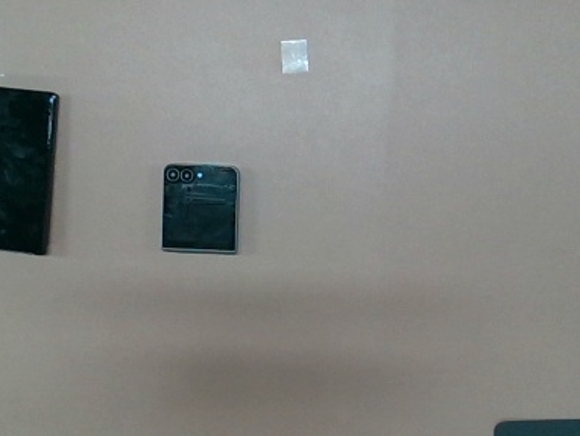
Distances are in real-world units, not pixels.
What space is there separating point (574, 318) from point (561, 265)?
0.180ft

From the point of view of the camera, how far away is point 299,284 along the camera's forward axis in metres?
0.576

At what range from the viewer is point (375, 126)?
56.0 cm

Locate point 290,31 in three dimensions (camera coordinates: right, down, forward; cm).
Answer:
(0.0, -17.3, 55.1)

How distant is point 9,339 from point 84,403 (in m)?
0.100

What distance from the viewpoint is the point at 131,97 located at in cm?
55.9

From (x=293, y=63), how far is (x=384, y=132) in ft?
0.353

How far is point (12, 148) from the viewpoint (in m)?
0.553

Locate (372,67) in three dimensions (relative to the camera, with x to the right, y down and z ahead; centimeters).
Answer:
(7.6, -13.9, 55.5)

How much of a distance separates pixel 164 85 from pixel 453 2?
0.910 feet

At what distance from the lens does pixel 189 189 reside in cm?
56.0

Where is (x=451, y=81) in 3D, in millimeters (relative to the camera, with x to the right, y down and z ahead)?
(150, -127, 556)

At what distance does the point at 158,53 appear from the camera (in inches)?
21.81

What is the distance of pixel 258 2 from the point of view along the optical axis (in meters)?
0.549

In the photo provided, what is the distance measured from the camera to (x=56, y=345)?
583 mm

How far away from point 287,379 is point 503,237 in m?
0.251

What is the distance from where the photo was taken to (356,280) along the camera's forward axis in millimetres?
575

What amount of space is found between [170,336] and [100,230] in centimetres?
12.6
